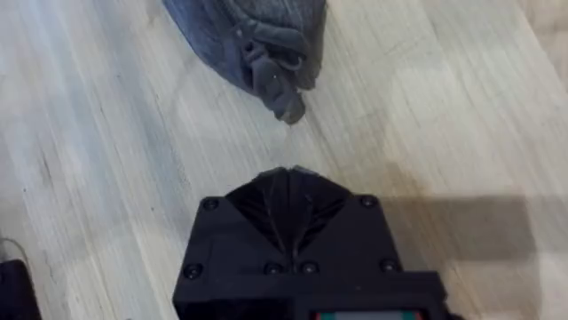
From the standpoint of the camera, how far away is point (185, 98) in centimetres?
22.6

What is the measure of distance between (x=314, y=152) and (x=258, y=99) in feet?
0.168

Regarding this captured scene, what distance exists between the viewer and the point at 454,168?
0.617ft

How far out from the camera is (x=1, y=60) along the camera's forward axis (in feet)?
0.862

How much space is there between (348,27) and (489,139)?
10.7 centimetres

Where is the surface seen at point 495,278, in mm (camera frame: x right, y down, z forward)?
(117, 69, 182)

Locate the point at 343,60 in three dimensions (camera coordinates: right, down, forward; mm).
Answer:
(35, -60, 204)

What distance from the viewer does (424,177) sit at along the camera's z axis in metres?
0.191

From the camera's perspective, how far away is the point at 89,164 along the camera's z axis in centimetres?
24.1

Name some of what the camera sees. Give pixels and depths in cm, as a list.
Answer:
- bag [240,22]: 18.9 cm

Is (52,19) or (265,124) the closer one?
(265,124)

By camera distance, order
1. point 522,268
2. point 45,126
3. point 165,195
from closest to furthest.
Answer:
1. point 522,268
2. point 165,195
3. point 45,126

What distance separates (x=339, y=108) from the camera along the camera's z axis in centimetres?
20.3

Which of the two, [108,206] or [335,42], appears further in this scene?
[108,206]

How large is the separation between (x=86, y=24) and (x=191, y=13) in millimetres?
113

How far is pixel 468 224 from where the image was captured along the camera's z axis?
185 millimetres

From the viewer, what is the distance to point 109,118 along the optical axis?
239mm

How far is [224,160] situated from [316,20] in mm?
108
